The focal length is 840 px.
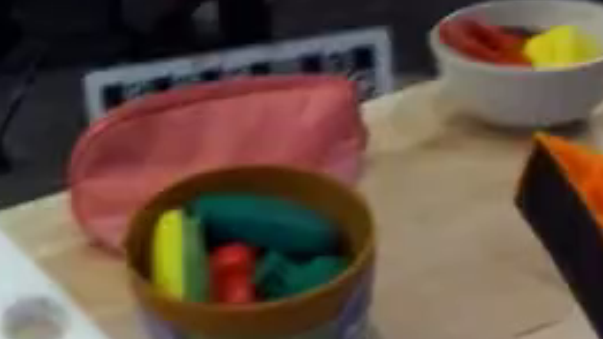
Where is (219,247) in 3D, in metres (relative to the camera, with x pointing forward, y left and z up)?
(0.506, 0.050, -0.047)

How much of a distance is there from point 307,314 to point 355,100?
0.927 feet

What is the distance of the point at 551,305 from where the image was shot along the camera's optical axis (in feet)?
1.791

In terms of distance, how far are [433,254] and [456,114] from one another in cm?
20.4

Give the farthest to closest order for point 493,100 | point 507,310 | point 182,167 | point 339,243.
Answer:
1. point 493,100
2. point 182,167
3. point 507,310
4. point 339,243

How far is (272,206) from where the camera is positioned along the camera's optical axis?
510mm

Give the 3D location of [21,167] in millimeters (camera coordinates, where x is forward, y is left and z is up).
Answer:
(2570, 887, 3)

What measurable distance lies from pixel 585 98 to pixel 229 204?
0.320 meters

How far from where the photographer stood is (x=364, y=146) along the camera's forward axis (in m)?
0.684

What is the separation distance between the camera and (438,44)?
0.728 m

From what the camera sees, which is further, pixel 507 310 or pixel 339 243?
pixel 507 310

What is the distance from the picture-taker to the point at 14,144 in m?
2.713

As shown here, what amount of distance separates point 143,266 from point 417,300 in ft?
0.592

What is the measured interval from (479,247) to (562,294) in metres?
0.063

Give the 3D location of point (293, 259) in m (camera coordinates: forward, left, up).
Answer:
(0.502, 0.006, -0.052)

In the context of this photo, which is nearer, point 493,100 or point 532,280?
point 532,280

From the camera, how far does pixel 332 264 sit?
18.71 inches

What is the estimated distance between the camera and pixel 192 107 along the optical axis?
629mm

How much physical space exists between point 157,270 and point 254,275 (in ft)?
0.187

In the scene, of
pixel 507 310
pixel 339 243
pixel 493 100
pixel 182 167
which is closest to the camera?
pixel 339 243

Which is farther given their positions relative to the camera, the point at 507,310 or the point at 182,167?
the point at 182,167

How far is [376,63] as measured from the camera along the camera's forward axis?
1650mm

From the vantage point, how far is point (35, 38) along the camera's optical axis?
2.303 metres
